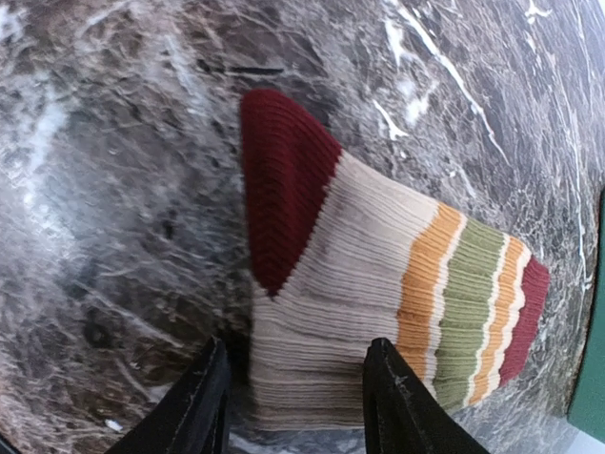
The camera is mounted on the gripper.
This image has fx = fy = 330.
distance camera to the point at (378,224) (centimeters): 9.8
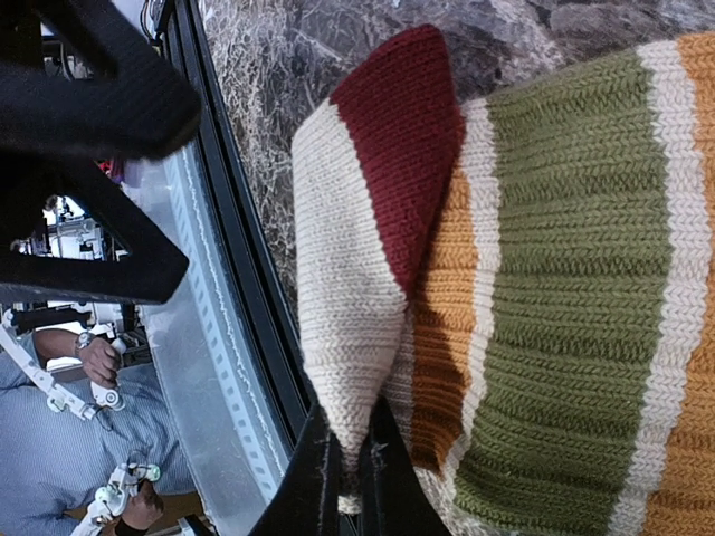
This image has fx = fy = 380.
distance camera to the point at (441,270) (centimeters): 7.4
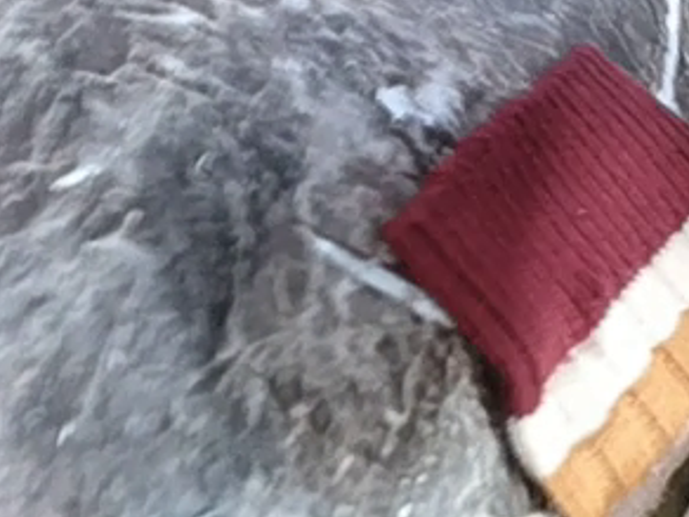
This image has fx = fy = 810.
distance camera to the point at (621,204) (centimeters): 14.4
